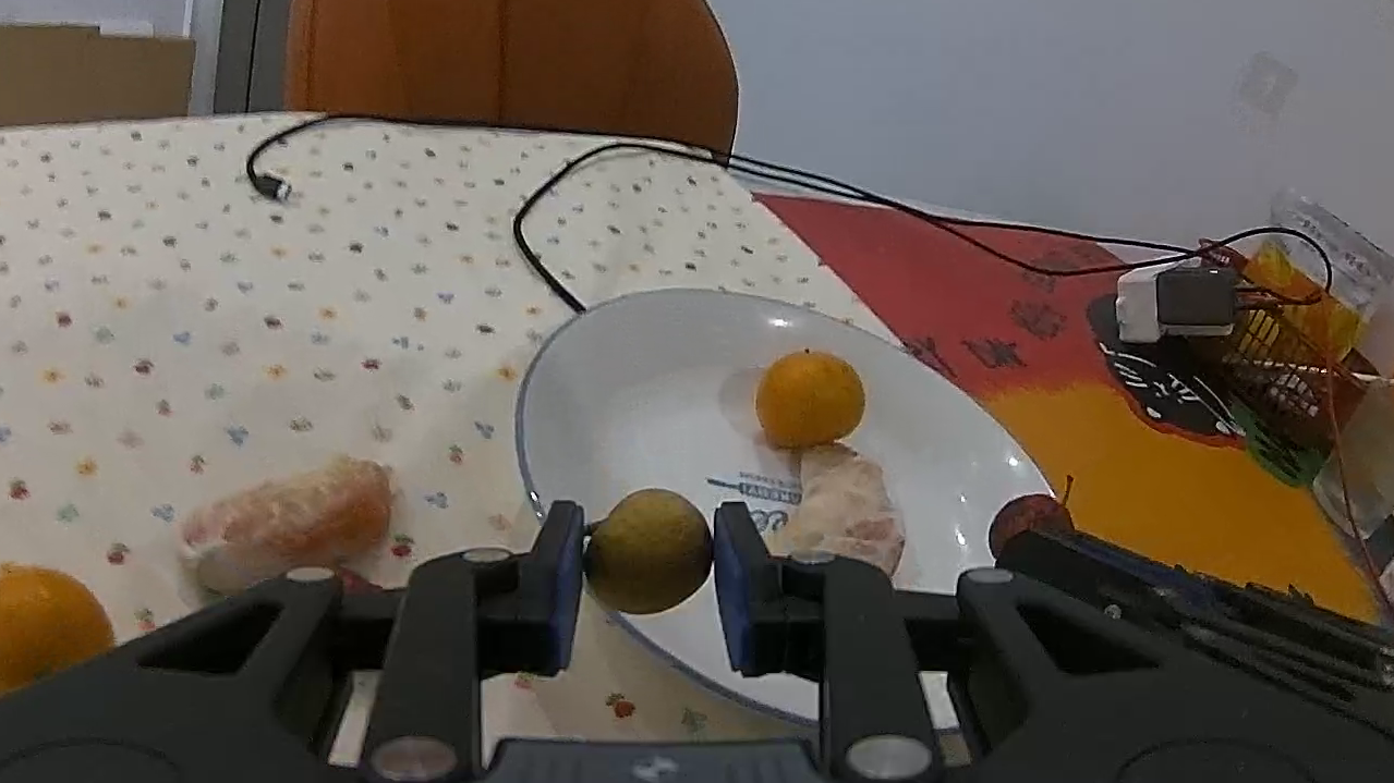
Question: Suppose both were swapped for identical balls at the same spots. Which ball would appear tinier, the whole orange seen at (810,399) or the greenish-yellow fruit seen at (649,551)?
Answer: the whole orange

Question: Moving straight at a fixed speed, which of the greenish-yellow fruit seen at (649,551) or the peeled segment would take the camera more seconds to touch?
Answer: the peeled segment

